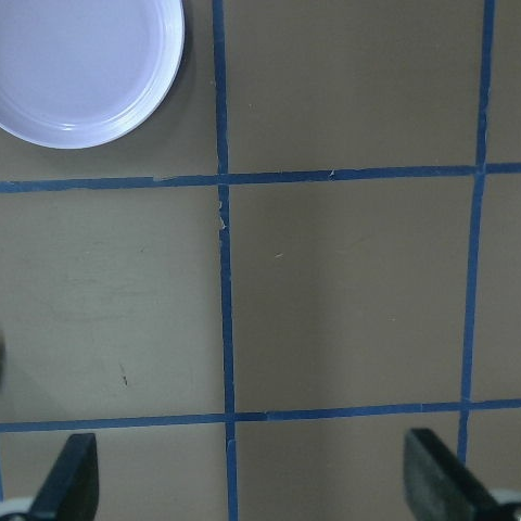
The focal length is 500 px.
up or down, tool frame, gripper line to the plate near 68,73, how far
up: 8 inches
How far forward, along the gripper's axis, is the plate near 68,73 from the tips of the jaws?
12 inches
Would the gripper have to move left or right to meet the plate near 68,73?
left
